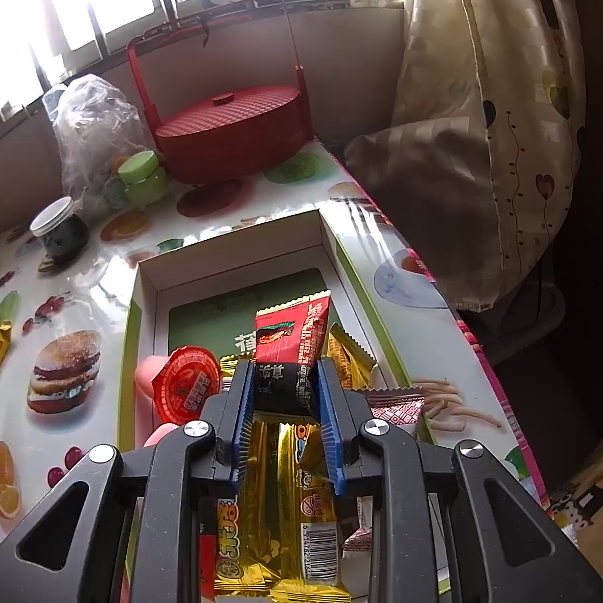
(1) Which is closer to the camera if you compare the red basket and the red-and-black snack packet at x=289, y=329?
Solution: The red-and-black snack packet.
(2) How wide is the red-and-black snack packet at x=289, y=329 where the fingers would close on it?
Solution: 1.0 inches.
